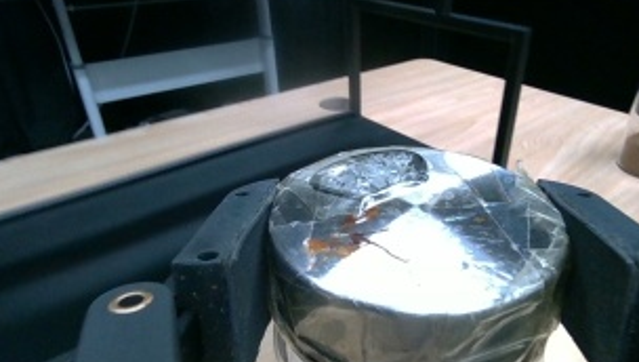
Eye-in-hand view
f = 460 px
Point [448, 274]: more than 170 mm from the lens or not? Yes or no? No.
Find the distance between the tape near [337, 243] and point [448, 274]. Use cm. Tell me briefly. Straight-line distance, the tape near [337, 243] to point [448, 274]: 2.0 cm.
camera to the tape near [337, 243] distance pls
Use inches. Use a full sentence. The distance between the lens and the tape near [337, 243] is 3.2 in.
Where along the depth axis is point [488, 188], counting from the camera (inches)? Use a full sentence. Looking through the camera, point [488, 188] is about 3.7 in away.
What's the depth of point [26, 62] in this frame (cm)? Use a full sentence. From the lens, point [26, 62] is about 163.2 cm away.
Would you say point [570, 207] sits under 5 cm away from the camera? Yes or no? No.
